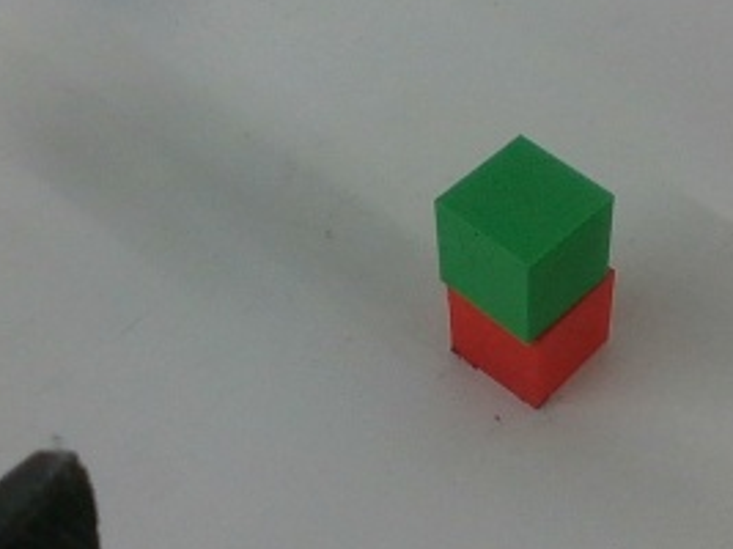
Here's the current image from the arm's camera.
Tell me the distance from the camera to the point at (723, 306). In centimetres, please.
56.2 centimeters
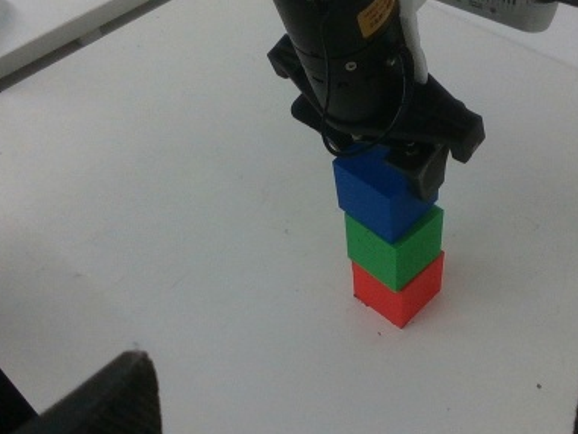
Tell me the distance from the camera to the point at (41, 158). In centimetres, please.
68.9 centimeters
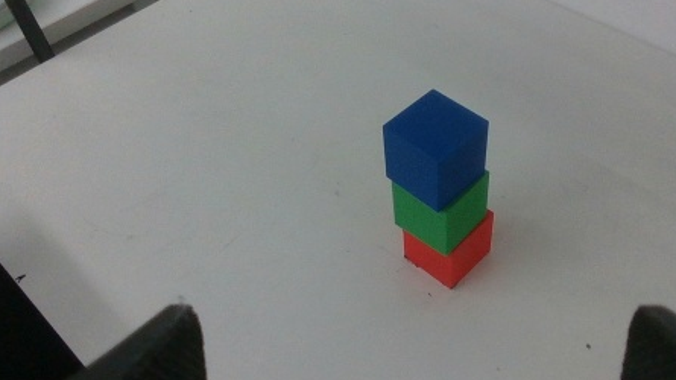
Tell me the distance from the camera to the point at (644, 376). In centimetres, please.
10.8 centimeters
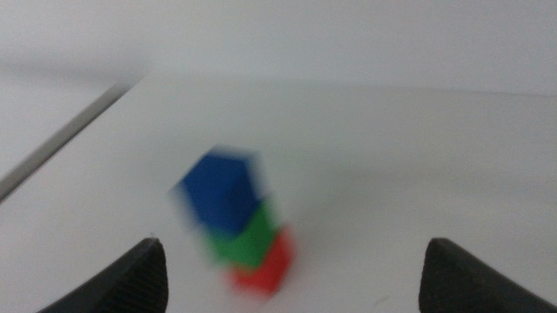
Tell me the distance from the camera to the point at (96, 148). In centimetres, please.
70.5 centimeters
